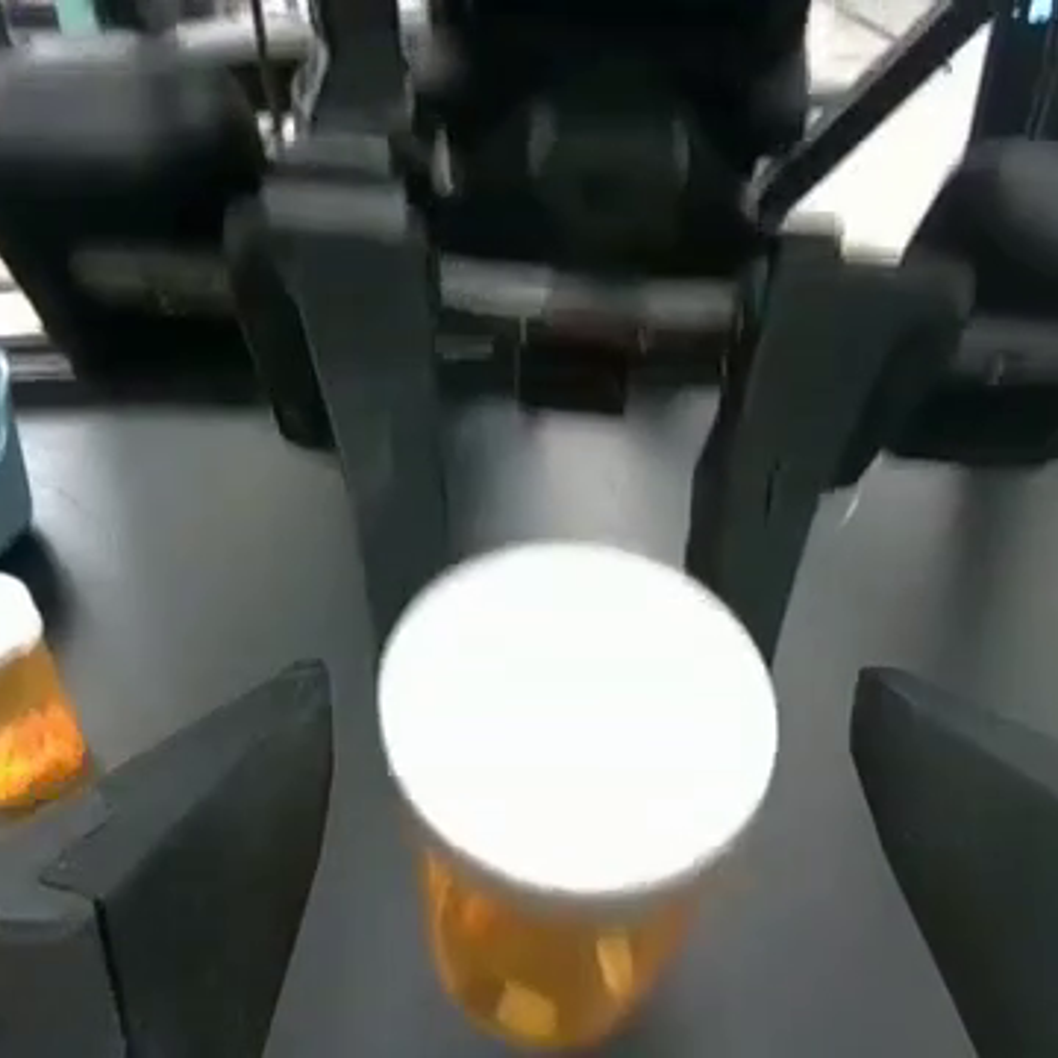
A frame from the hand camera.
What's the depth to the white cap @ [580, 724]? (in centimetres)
around 10.4 cm

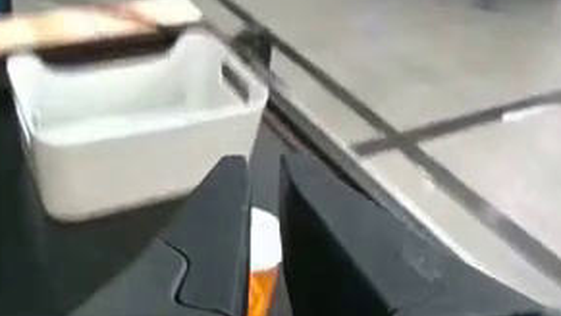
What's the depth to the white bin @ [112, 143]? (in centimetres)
around 46.0 cm

